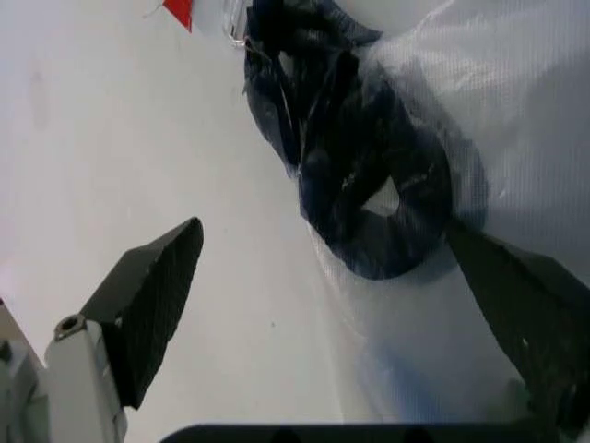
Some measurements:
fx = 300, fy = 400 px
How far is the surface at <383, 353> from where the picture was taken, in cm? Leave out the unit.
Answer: 15.0
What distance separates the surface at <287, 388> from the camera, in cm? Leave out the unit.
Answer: 23.9
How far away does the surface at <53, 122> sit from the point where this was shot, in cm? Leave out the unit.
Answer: 32.4
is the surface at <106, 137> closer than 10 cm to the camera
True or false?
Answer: False.
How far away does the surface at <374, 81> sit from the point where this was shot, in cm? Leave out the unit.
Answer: 12.0
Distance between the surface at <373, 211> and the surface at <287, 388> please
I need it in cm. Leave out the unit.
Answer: 15.7
